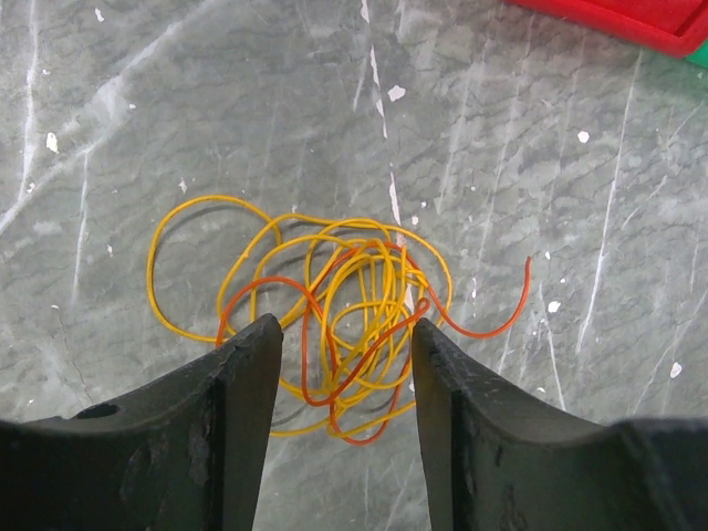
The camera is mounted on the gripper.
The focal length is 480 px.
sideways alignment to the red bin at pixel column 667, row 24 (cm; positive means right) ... +15
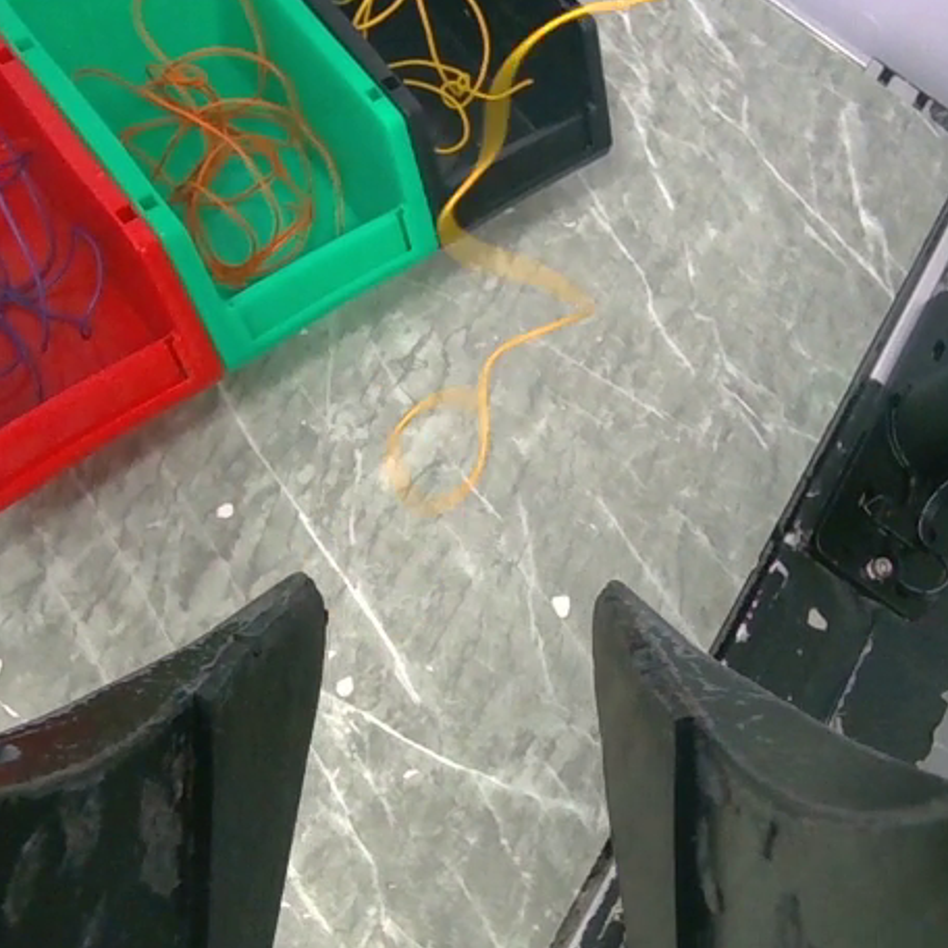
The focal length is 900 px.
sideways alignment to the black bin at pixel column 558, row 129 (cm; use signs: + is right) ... +4
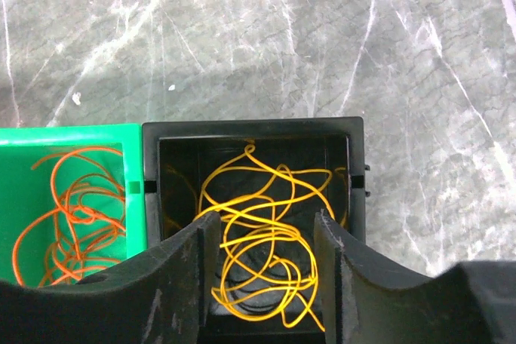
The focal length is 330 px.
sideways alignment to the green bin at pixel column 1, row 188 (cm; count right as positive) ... -17
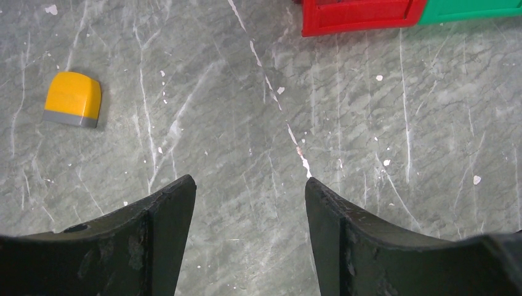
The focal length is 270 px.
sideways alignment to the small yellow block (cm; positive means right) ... -18
